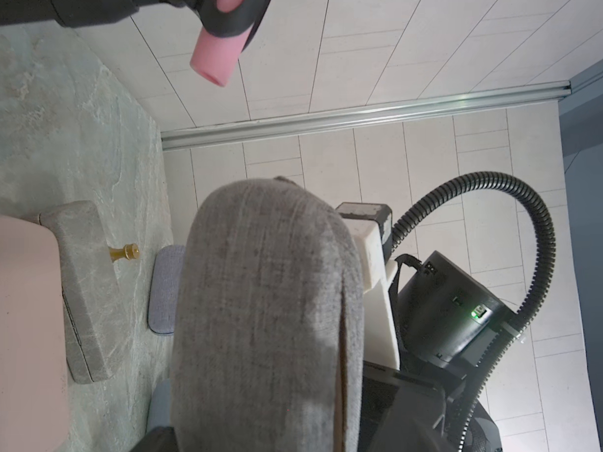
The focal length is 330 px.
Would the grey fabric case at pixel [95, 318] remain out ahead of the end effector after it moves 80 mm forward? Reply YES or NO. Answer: YES
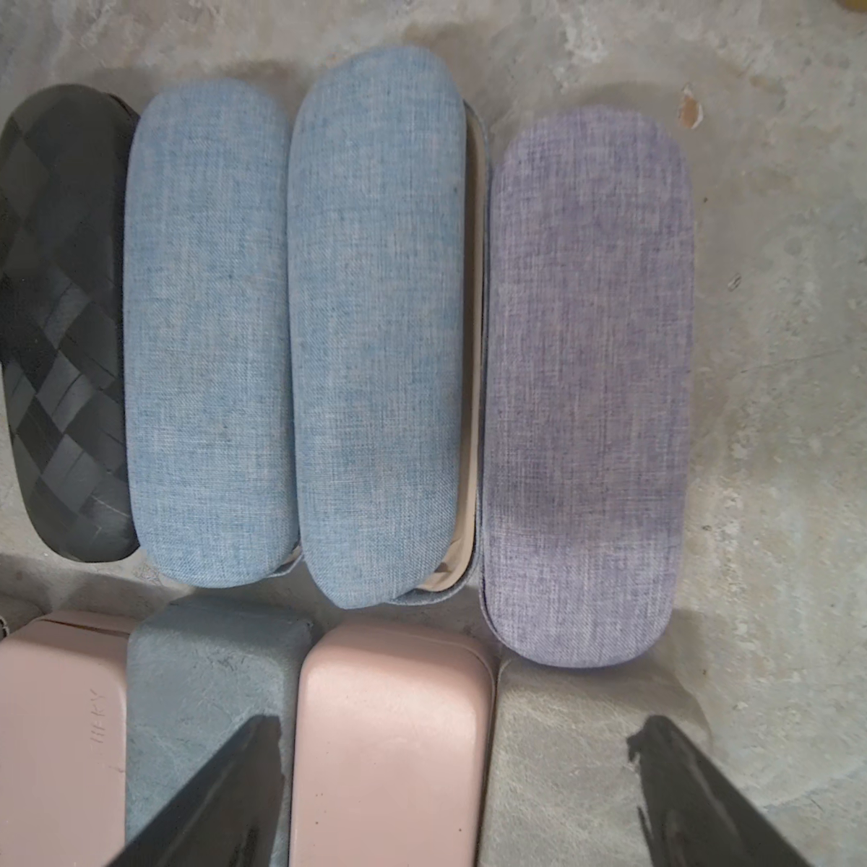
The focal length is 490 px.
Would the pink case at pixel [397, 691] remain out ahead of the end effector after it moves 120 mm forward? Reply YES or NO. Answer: NO
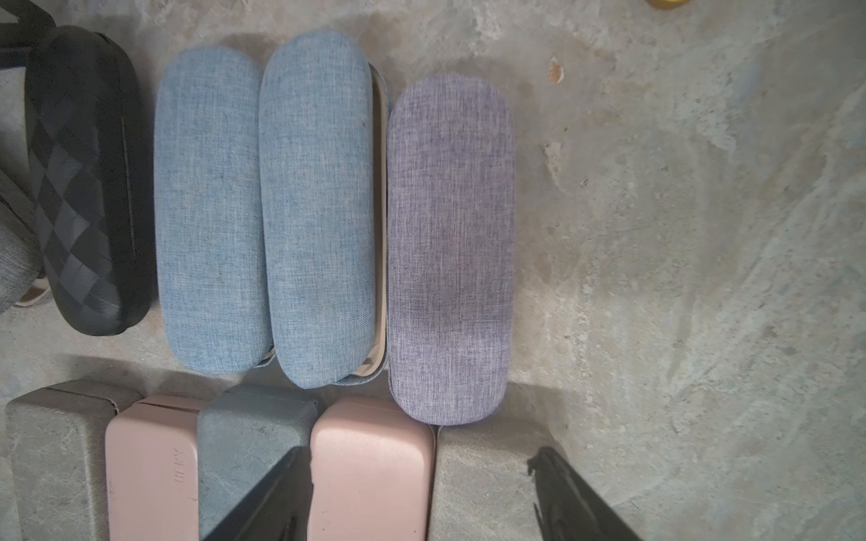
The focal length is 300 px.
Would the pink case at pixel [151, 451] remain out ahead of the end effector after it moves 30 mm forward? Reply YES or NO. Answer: YES
